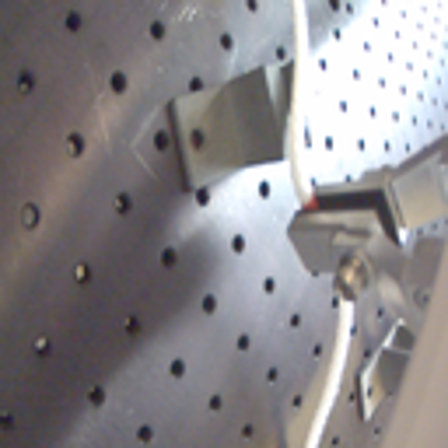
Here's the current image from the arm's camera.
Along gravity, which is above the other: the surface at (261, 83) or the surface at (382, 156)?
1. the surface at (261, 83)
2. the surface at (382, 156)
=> 1
